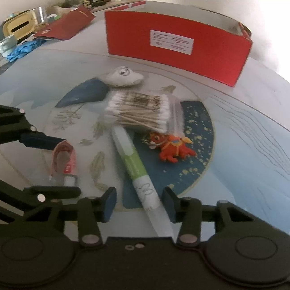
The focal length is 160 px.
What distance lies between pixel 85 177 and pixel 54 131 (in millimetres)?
89

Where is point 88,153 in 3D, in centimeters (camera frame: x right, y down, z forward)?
(-6.8, 0.9, 19.1)

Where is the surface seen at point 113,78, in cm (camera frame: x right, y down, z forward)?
(-4.9, -10.4, 24.1)

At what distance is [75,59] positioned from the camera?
1.066 ft

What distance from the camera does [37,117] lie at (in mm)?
223

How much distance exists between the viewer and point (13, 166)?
0.174 m

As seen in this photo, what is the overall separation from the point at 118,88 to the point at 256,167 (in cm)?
24.1

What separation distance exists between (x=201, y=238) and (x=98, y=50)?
423 mm

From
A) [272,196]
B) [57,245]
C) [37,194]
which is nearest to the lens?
[57,245]

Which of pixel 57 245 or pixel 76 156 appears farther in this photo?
pixel 76 156

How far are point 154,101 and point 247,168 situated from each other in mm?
146

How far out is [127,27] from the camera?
261 millimetres

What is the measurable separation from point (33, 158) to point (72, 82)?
6.41 inches

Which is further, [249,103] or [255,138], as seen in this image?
[249,103]

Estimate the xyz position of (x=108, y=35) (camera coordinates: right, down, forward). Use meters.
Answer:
(-0.075, -0.231, 0.289)

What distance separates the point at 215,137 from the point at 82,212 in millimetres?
190

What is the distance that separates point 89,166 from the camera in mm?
181

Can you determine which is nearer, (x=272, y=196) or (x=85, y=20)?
(x=272, y=196)

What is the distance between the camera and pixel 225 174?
181mm

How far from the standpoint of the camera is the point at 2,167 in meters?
0.172

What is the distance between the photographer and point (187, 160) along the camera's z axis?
19.0 centimetres

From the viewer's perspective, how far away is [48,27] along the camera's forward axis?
0.417 metres

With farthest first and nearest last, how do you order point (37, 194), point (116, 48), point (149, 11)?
point (149, 11)
point (116, 48)
point (37, 194)
